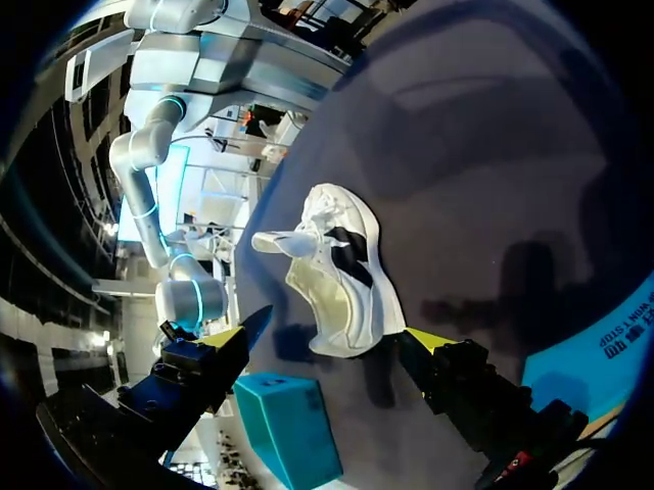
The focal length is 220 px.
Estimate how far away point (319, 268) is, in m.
0.254
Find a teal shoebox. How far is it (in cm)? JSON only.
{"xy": [280, 407], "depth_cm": 35.0}
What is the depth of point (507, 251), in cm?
16.7
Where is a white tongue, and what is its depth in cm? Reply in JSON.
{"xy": [293, 244], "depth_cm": 25.6}
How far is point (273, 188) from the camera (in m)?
0.687
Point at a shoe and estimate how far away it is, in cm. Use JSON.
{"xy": [337, 273], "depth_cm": 25.8}
